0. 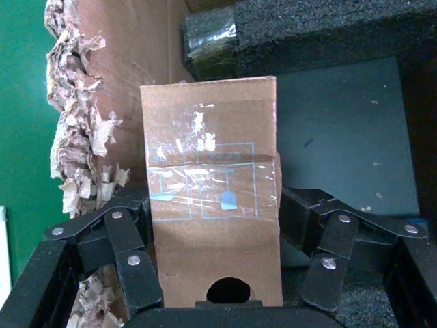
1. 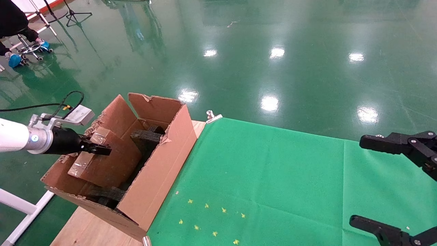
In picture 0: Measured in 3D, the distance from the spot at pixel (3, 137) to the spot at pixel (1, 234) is 10 centimetres.
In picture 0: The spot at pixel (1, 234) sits 28 centimetres from the camera.
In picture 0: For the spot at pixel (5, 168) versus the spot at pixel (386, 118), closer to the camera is the spot at pixel (5, 168).
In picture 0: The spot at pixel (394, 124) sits 32 centimetres from the camera.
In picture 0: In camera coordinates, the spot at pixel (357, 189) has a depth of 32 centimetres.
